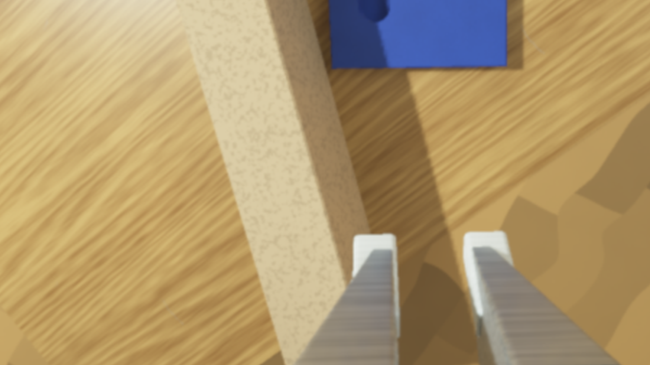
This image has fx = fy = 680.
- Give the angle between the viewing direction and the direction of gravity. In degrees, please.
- ~21 deg
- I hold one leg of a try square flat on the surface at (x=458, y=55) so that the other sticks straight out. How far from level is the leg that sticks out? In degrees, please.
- ~90 deg
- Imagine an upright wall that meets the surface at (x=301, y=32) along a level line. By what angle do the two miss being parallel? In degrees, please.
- ~0 deg
